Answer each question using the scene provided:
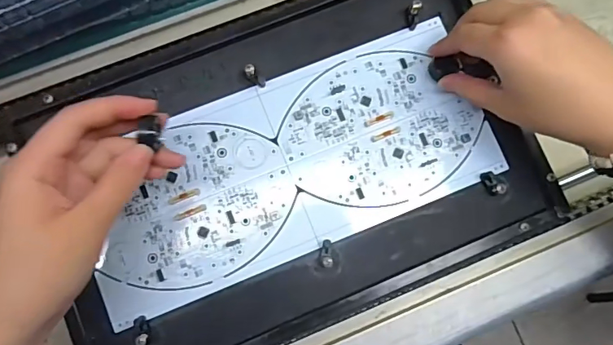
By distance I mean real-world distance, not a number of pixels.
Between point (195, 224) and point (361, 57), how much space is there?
0.18 m

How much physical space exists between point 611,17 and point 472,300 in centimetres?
36.4

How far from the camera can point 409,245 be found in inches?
14.13

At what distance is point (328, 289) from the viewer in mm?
350

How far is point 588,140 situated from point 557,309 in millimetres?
1040

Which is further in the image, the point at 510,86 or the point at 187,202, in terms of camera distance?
the point at 187,202

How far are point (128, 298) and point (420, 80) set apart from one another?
0.28 m

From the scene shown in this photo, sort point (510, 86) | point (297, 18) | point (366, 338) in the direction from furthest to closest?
point (297, 18) > point (366, 338) > point (510, 86)

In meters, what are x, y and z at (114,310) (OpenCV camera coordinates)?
(-0.138, 0.099, 0.339)

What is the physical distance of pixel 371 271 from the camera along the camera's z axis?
1.165 ft

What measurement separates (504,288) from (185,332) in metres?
0.23

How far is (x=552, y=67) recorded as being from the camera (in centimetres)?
27.8

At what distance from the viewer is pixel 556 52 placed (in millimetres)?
277

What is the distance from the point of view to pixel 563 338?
3.791 feet

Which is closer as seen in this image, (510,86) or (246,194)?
(510,86)

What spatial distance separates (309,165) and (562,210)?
0.20 meters

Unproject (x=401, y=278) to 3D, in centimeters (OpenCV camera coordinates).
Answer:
(7.1, 7.9, 35.5)

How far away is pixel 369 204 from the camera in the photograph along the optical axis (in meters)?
0.36

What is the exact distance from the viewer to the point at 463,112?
1.226ft

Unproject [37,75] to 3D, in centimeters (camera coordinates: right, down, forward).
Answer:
(-20.1, -7.2, 35.0)

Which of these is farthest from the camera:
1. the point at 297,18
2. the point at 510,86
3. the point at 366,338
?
the point at 297,18

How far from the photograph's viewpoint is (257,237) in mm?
352

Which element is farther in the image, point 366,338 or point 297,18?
point 297,18
